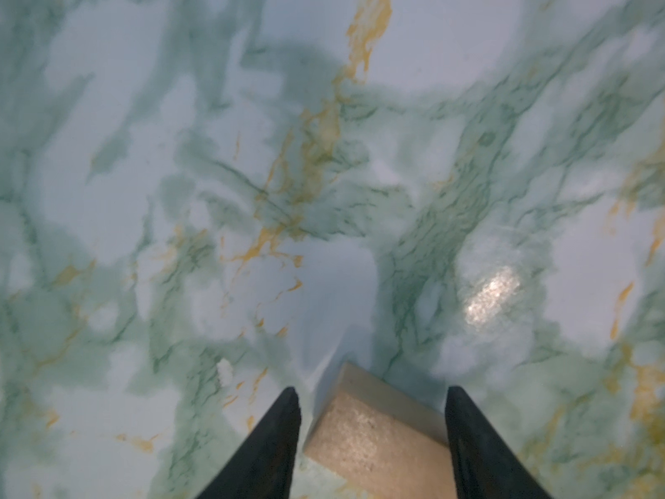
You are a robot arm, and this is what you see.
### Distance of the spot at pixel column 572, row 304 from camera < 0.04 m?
no

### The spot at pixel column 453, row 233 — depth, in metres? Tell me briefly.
Roughly 0.092 m from the viewpoint.

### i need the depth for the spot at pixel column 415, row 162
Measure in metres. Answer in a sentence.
Its depth is about 0.091 m.

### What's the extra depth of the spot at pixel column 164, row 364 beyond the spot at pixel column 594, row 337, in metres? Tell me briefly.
0.033 m more distance.

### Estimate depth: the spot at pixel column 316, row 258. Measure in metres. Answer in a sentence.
It's roughly 0.102 m from the lens.

